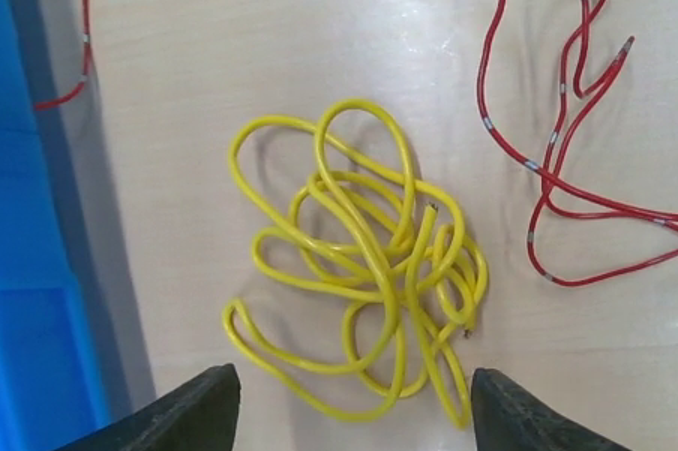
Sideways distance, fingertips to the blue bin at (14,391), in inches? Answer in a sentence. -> Compared with the fingertips, the blue bin at (14,391) sits off to the side by 3.4 inches to the left.
